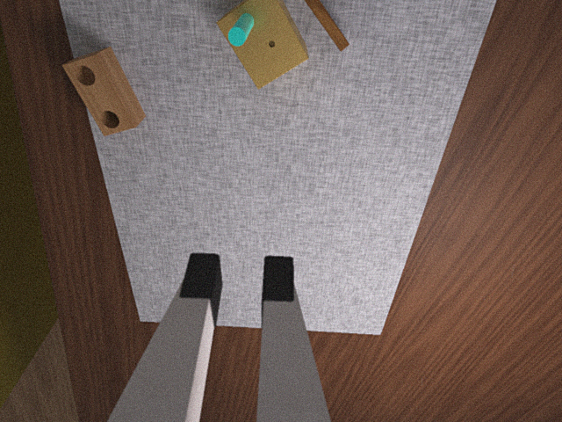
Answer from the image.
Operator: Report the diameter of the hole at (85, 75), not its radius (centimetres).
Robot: 1.9 centimeters.
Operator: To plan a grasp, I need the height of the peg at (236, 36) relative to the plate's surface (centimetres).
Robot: 6.7 centimeters.
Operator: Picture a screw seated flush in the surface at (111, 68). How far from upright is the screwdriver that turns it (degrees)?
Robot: 90°.
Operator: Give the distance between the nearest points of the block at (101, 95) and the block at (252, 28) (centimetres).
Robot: 12.0 centimeters.
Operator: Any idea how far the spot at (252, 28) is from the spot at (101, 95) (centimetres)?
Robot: 16.6 centimeters.
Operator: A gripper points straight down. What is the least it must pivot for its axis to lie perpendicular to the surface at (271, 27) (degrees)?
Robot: 0°.
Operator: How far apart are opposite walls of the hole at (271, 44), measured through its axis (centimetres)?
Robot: 0.5 centimeters.
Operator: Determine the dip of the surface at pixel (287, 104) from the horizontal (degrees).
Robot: 0°.
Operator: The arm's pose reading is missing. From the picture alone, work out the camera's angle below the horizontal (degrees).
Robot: 55°.
